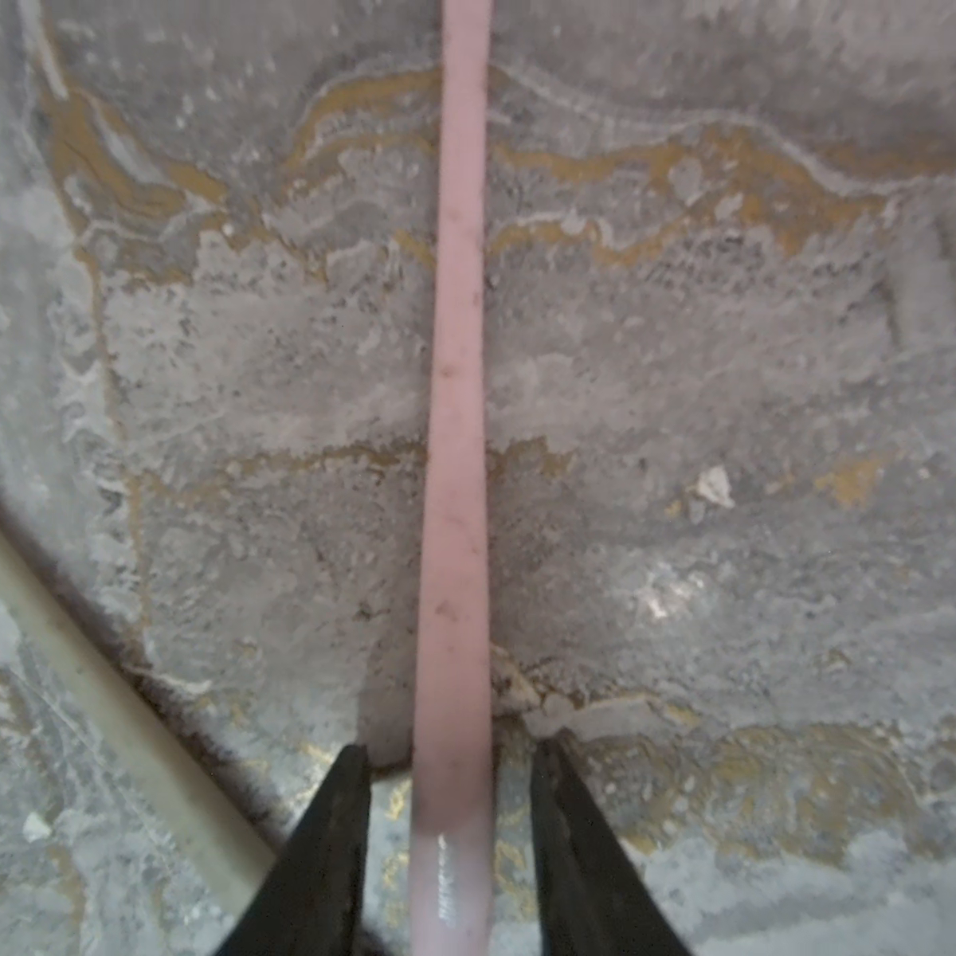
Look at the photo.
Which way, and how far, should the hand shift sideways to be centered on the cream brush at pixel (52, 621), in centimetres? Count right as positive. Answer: -7.3
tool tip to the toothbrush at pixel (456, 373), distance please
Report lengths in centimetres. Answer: 6.6
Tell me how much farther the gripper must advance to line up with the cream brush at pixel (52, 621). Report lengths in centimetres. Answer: 1.2
